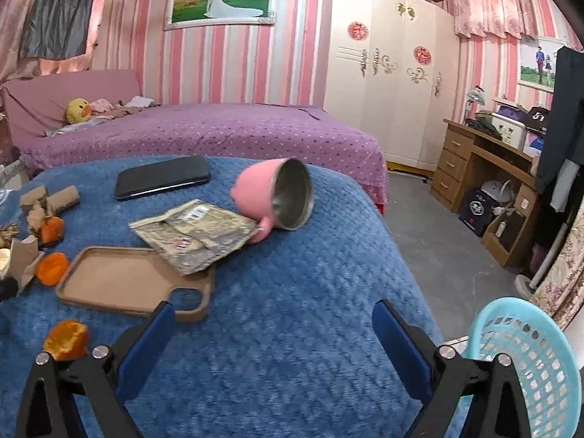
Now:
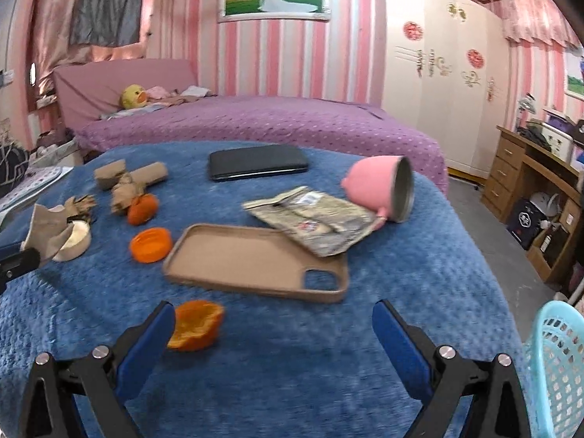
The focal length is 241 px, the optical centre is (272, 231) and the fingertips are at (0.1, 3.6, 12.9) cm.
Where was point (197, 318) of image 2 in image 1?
[66, 335]
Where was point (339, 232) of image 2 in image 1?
[209, 247]
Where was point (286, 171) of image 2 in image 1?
[187, 184]
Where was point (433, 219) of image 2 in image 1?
[337, 222]
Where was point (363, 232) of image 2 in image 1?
[235, 245]
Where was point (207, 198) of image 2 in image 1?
[108, 219]
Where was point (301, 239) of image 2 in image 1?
[168, 257]
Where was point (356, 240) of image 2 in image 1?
[223, 255]
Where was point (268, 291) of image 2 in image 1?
[133, 312]
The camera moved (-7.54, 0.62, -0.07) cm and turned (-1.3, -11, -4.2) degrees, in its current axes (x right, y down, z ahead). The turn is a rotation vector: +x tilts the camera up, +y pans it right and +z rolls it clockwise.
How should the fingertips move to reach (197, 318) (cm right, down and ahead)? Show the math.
Same point in image 1: (66, 335)
Lens distortion: too large to triangulate
Depth by eye ≈ 13.4 cm
Right of the camera ≈ -4.6 cm
Down from the camera ≈ 5.2 cm
Offset = (right, down, depth) - fingertips = (-4.6, 5.2, 13.4) - (0.1, 3.6, 12.9) = (-4.7, 1.6, 0.5) cm
Between the fingers? maybe
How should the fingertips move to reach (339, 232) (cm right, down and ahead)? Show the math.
Same point in image 1: (209, 247)
Lens distortion: small
Without the rotation = (209, 247) rotated by (1.3, 11, 4.2) degrees = (256, 238)
Disparity in x = 256 - 339 = -83 px
Pixels from centre = 256 - 272 = -16 px
Depth = (focal length · move right - pixels from centre · move ahead) / disparity = (241 · (-7.54) - (-16) · (-0.07)) / (-83) = (-1817.14 - 1.12) / (-83) = -1818.26 / (-83) = 21.9 cm
Right of the camera = (x - centre x) · depth / focal length = (339 - 272) · 21.9 / 241 = 6.1 cm
Down from the camera = (y - centre y) · depth / focal length = (232 - 231) · 21.9 / 241 = 0.1 cm
Offset = (right, down, depth) - fingertips = (6.1, 0.1, 21.9) - (0.1, 3.6, 12.9) = (6.0, -3.5, 9.0) cm
Between the fingers? no
